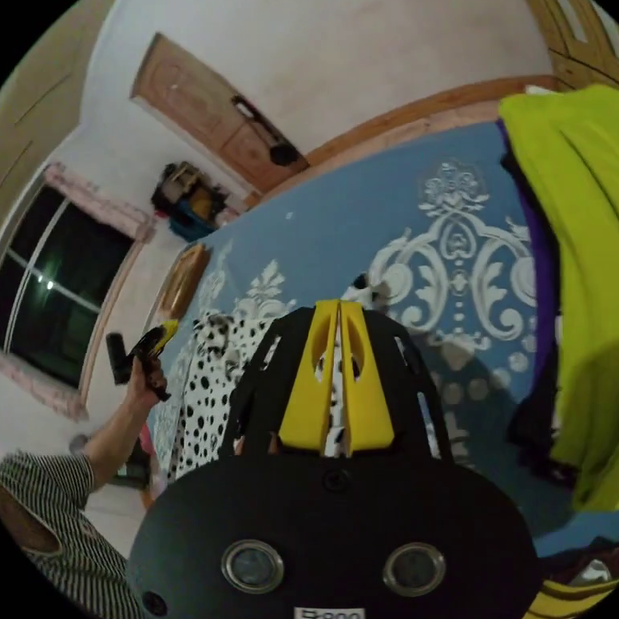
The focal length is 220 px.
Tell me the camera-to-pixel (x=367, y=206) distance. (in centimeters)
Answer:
I'd estimate 36.4 cm.
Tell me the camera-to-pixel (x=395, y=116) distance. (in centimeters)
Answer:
I'd estimate 132.7 cm.
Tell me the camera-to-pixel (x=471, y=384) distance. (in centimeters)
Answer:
I'd estimate 16.6 cm.
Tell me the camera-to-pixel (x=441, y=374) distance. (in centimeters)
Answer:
I'd estimate 19.0 cm.
